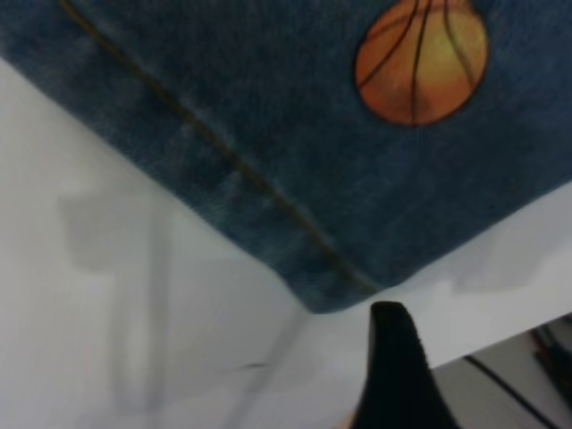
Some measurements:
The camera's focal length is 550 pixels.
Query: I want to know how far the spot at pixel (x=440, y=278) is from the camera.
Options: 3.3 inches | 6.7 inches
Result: 6.7 inches
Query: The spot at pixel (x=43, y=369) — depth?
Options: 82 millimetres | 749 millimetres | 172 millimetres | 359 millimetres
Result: 172 millimetres
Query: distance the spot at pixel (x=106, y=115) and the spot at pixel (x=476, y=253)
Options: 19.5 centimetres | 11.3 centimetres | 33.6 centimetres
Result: 11.3 centimetres
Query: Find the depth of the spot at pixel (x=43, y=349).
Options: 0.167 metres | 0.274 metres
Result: 0.167 metres
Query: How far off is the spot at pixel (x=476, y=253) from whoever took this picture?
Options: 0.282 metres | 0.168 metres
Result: 0.168 metres
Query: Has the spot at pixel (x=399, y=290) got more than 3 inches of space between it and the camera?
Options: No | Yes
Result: Yes
